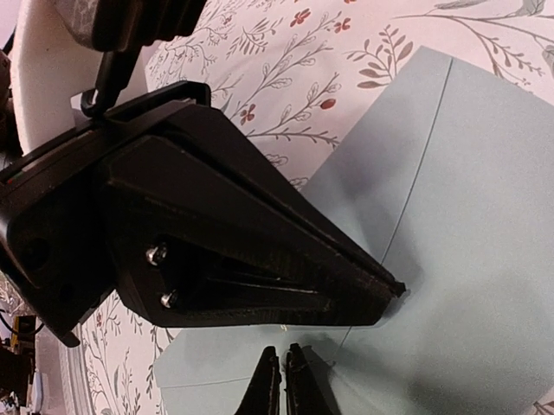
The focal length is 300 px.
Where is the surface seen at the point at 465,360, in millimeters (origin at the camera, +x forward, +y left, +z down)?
(62, -51, 42)

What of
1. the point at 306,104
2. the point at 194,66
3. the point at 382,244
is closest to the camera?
the point at 382,244

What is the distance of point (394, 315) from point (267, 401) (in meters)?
0.045

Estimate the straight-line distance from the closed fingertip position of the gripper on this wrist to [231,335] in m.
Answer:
0.034

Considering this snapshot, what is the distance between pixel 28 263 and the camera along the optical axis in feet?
0.152

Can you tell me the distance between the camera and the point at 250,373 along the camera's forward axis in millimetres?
106

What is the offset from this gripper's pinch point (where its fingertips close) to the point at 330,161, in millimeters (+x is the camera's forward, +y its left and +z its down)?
(23, -19, -70)

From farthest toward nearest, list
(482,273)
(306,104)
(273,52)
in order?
1. (273,52)
2. (306,104)
3. (482,273)

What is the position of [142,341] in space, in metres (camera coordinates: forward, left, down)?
(0.171, 0.092, 0.092)

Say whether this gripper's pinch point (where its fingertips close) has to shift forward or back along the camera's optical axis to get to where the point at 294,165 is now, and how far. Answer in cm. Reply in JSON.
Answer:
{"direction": "forward", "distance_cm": 3.5}

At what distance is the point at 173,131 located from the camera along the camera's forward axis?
0.075m

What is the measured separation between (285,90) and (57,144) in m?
0.118

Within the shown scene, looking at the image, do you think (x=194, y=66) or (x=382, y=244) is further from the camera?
(x=194, y=66)

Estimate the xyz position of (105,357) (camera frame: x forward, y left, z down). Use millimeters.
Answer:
(208, 155, 136)

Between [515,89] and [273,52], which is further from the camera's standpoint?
[273,52]

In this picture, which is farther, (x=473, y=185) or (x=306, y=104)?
(x=306, y=104)

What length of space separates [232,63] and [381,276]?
0.196 metres

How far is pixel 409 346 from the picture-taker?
0.242 feet

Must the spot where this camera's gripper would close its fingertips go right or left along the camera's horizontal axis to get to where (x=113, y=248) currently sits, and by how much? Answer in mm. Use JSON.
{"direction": "left", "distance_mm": 45}

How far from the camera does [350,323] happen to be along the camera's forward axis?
0.078 m

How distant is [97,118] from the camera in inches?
3.04

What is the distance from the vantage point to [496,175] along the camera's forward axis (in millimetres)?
72

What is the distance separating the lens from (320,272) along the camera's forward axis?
0.223ft

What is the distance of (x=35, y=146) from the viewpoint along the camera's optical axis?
2.48 inches

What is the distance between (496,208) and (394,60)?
76 millimetres

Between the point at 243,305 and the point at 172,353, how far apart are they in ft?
0.312

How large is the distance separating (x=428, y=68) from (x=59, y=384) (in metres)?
0.558
